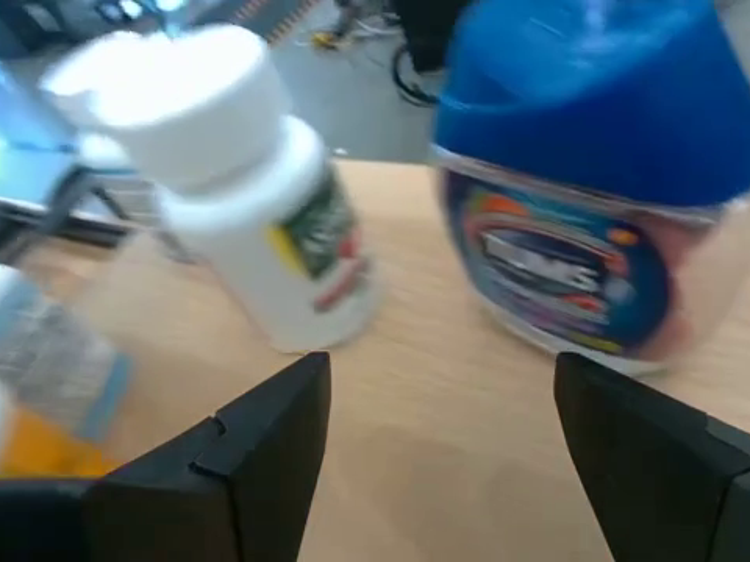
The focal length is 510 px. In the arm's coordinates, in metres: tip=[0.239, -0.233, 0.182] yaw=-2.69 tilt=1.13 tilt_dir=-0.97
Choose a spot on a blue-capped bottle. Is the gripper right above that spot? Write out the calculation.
Blue-capped bottle: at (603, 149)
Going straight down, the gripper lands at: (485, 453)
Offset right in the picture ≈ 0.037 m
Offset up in the picture ≈ 0.017 m
Picture right, in the arm's axes = (cos(yaw), sin(yaw)) = (cos(-2.69), sin(-2.69)) = (-0.900, -0.436)
Picture up, in the arm's axes = (-sin(yaw), cos(yaw)) = (0.436, -0.900)
Move = offset right × picture right + offset up × picture up = 0.037 × (-0.900, -0.436) + 0.017 × (0.436, -0.900) = (-0.026, -0.031) m
New position = tip + move = (0.239, -0.233) + (-0.026, -0.031) = (0.213, -0.264) m
Distance to move = √((-0.026)² + (-0.031)²) = 0.040 m
Lined up (within 0.02 m)? 0.040 ≥ 0.02, so no
